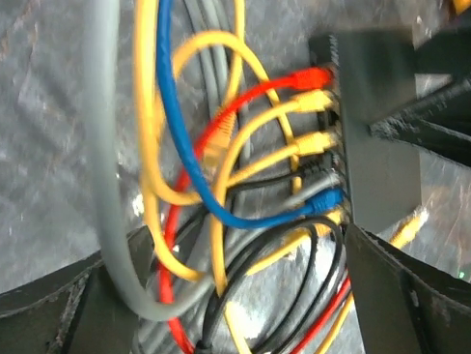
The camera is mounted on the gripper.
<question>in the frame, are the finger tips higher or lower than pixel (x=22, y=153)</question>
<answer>In the frame, the finger tips appear lower than pixel (x=22, y=153).</answer>
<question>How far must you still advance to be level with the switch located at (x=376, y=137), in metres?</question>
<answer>Approx. 0.133 m.</answer>
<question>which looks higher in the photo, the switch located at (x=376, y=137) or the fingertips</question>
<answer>The switch located at (x=376, y=137) is higher in the photo.</answer>
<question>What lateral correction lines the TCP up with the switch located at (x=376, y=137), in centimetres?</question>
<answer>Around 9.8 cm right.</answer>
